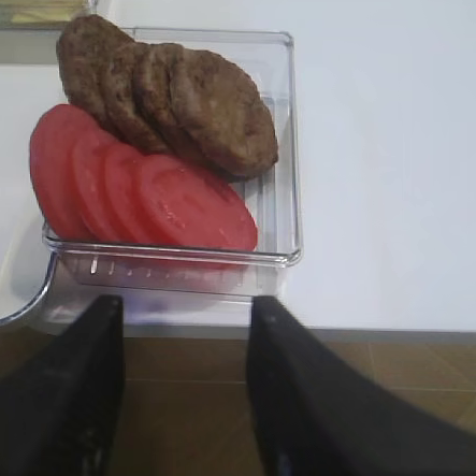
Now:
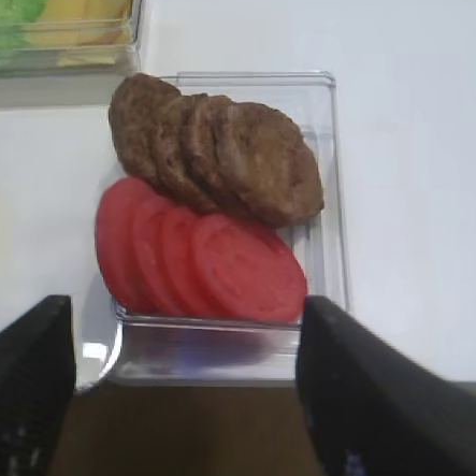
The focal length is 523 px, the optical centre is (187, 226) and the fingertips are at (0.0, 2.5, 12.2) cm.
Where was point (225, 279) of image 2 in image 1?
[171, 214]
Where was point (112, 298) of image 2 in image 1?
[45, 225]
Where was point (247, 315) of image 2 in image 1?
[193, 246]
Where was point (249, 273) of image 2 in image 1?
[198, 213]
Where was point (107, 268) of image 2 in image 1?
[43, 192]
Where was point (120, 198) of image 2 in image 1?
[61, 124]
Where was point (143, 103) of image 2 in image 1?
[95, 41]
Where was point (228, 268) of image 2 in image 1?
[175, 204]
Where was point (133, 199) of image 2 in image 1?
[75, 127]
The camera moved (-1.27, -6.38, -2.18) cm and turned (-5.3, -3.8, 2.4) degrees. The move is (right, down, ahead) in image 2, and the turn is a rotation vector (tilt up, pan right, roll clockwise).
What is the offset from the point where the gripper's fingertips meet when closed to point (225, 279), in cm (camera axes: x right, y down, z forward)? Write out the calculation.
Same point in image 1: (171, 214)
Lens distortion: small
Corrected for the turn = (171, 214) rotated by (5.3, 3.8, -2.4) degrees = (204, 165)
Disparity in y = 165 − 279 = -114 px
Pixels from centre = 165 − 226 = -61 px
Depth = (focal length × move down − pixels from centre × move ahead) / disparity = (523 × (-6.38) − (-61) × (-2.18)) / (-114) = (-3336.74 − 132.98) / (-114) = -3469.72 / (-114) = 30.4 cm
Right of the camera = (x − centre x) × depth / focal length = (225 − 187) × 30.4 / 523 = 2.2 cm
Down from the camera = (y − centre y) × depth / focal length = (279 − 226) × 30.4 / 523 = 3.1 cm
From the fingertips = (right, down, depth) − fingertips = (2.2, 3.1, 30.4) − (0.0, 2.5, 12.2) = (2.2, 0.6, 18.2) cm
Would closing now pinch that exact spot? no
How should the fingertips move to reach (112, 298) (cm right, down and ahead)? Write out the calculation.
Same point in image 1: (45, 225)
Lens distortion: small
Corrected for the turn = (45, 225) rotated by (5.3, 3.8, -2.4) degrees = (80, 182)
Disparity in y = 182 − 298 = -116 px
Pixels from centre = 182 − 226 = -44 px
Depth = (focal length × move down − pixels from centre × move ahead) / disparity = (523 × (-6.38) − (-44) × (-2.18)) / (-116) = (-3336.74 − 95.92) / (-116) = -3432.66 / (-116) = 29.6 cm
Right of the camera = (x − centre x) × depth / focal length = (112 − 187) × 29.6 / 523 = -4.2 cm
Down from the camera = (y − centre y) × depth / focal length = (298 − 226) × 29.6 / 523 = 4.1 cm
From the fingertips = (right, down, depth) − fingertips = (-4.2, 4.1, 29.6) − (0.0, 2.5, 12.2) = (-4.2, 1.6, 17.4) cm
Would closing now pinch that exact spot? no
